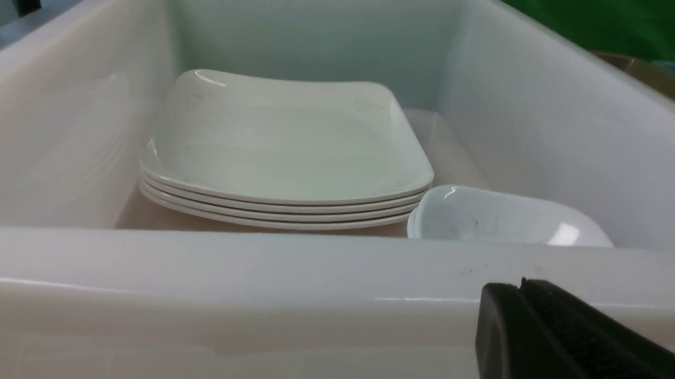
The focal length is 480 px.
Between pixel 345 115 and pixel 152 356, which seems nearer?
pixel 152 356

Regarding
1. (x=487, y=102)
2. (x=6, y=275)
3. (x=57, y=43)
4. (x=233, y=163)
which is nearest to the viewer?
(x=6, y=275)

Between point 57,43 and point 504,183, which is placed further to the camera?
point 504,183

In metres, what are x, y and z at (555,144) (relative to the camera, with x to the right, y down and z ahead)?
(0.170, -0.040, 0.378)

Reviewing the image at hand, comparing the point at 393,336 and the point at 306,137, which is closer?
the point at 393,336

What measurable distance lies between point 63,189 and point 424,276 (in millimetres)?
244

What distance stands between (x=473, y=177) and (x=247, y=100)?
0.249 meters

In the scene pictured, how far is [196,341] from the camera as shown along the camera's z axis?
145 millimetres

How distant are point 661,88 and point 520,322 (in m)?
0.612

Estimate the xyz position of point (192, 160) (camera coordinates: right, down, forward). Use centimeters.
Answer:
(-12.3, -2.9, 39.8)

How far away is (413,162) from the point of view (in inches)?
16.31

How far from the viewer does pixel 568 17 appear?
59.5 centimetres

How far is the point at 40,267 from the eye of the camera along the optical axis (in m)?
0.138

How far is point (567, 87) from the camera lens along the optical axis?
36.8 cm

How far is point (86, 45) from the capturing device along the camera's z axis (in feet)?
1.050

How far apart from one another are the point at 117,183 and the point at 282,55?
0.286m

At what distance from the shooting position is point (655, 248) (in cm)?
28.0

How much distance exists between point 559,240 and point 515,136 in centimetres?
15.2

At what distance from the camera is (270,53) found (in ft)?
1.895

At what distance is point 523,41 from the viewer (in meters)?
0.434

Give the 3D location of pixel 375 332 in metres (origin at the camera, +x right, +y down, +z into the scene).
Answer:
(0.011, 0.042, 0.144)

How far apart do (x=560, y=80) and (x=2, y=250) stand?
37.7 centimetres

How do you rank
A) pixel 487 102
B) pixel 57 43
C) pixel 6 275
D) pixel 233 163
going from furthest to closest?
pixel 487 102
pixel 233 163
pixel 57 43
pixel 6 275
